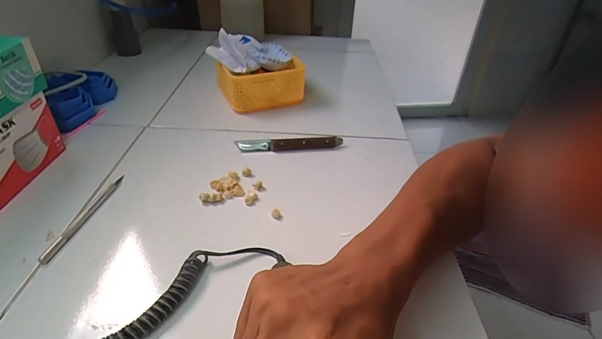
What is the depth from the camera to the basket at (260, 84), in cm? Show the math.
Edges: (218, 86), (305, 78)
Real span parallel to the image plane ~ 14.6 cm
Span in pixels = sqrt((305 - 218)**2 + (86 - 78)**2) = 87 px
Focal length ~ 360 px
Distance = focal length * real span / span in pixels = 360 * 14.6 / 87 = 60.4 cm
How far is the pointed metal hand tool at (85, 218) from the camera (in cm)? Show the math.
Edges: (123, 175), (40, 264)
Real span parallel to the image plane ~ 13.3 cm
Span in pixels = sqrt((123 - 40)**2 + (264 - 175)**2) = 122 px
Distance = focal length * real span / span in pixels = 360 * 13.3 / 122 = 39.2 cm
